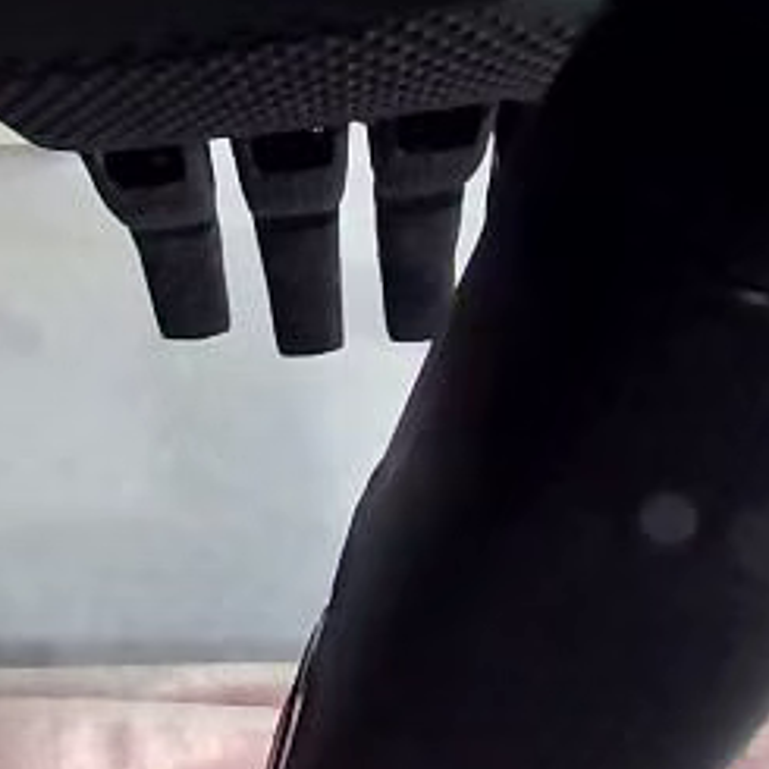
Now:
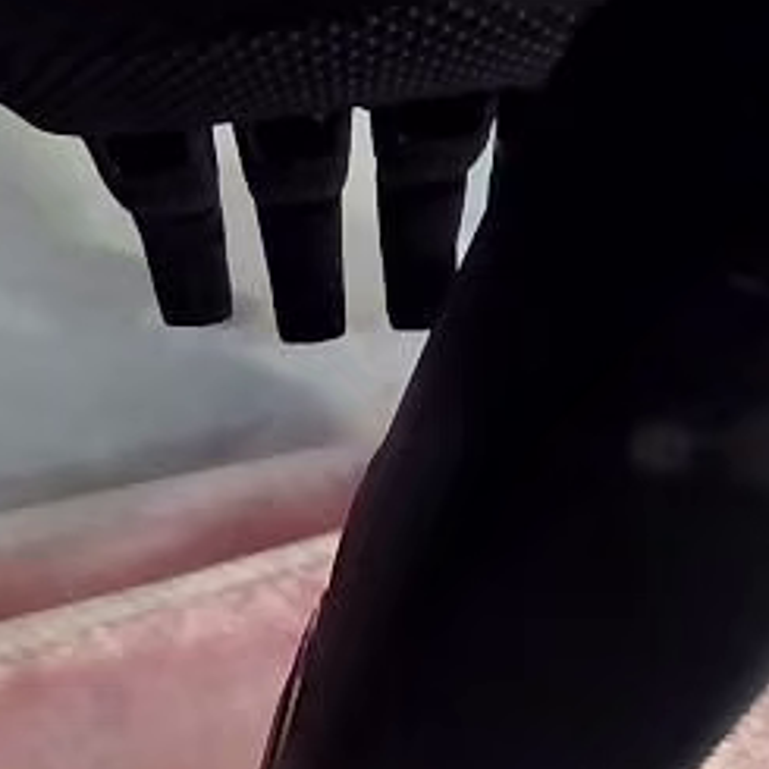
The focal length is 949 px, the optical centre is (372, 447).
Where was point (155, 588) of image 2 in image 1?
hidden
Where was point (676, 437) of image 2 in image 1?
on the gripper
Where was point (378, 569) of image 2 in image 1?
on the gripper
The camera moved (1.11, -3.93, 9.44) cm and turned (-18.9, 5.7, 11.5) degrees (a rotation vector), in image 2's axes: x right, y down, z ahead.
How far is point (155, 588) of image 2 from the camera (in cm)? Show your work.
In image 1: hidden, so can't triangulate
Depth by eye ≈ 16.5 cm
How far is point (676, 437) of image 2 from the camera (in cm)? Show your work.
In image 1: it moves with the camera, so can't triangulate
Depth by eye ≈ 5.1 cm
